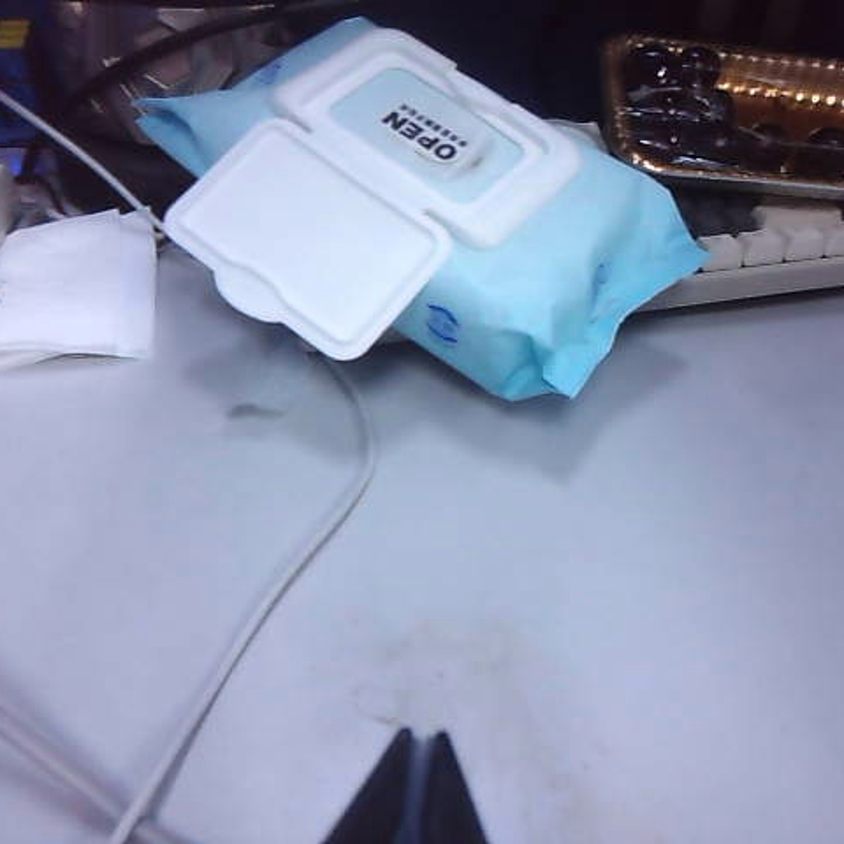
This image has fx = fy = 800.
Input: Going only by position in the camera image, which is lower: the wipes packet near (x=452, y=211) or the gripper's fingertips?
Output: the gripper's fingertips
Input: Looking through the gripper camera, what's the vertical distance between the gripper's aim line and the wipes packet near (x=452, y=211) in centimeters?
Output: up: 0.3 centimeters
